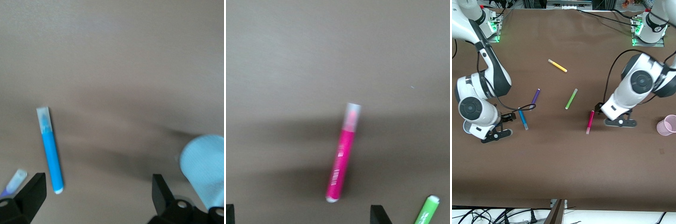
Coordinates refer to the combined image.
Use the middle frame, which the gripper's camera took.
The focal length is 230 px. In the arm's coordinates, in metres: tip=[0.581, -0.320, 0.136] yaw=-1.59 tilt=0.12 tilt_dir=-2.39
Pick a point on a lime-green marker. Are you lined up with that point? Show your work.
Lime-green marker: at (424, 215)
Where the gripper would land: (300, 152)
Offset right in the picture: about 0.170 m
Offset up in the picture: about -0.098 m
Picture right, in the arm's axes = (cos(yaw), sin(yaw)) = (cos(-1.59), sin(-1.59)) = (-0.019, -1.000)
Picture up, in the arm's axes = (-sin(yaw), cos(yaw)) = (1.000, -0.019)
Move = offset right * picture right + offset up * picture up = 0.170 * (-0.019, -1.000) + (-0.098) * (1.000, -0.019) = (-0.101, -0.168) m
Target = tip + move = (0.581, -0.320) + (-0.101, -0.168) = (0.480, -0.488) m
Length of the move = sqrt((-0.101)^2 + (-0.168)^2) = 0.196 m
Lined up (within 0.02 m)? 0.196 >= 0.02, so no
